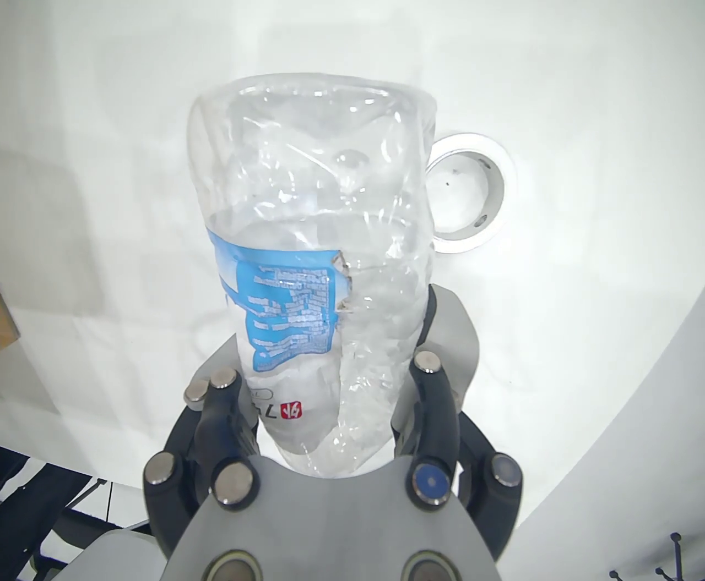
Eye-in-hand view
**Question:** I need to know which is nearer the camera, point (195, 491) or point (163, 363). Answer in JSON.
**Answer:** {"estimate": "point (195, 491)"}

**Question:** whats closer to the camera point (118, 255) or point (619, 154)
Answer in JSON.
**Answer:** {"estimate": "point (619, 154)"}

**Question:** I want to know how far point (163, 363) is from point (195, 491). Answer in mm. Roughly is fine. Answer in JSON.
**Answer:** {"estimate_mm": 158}

**Question:** Depth of point (548, 143) from the viewer in mm? Roughly is fine. Answer in JSON.
**Answer:** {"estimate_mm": 114}

**Question:** Say the depth of point (160, 284). Answer in mm. Roughly is fine. Answer in JSON.
**Answer:** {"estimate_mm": 164}

**Question:** camera to point (635, 242) distance pls
Answer in mm. Roughly is fine. Answer in JSON.
**Answer:** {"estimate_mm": 129}

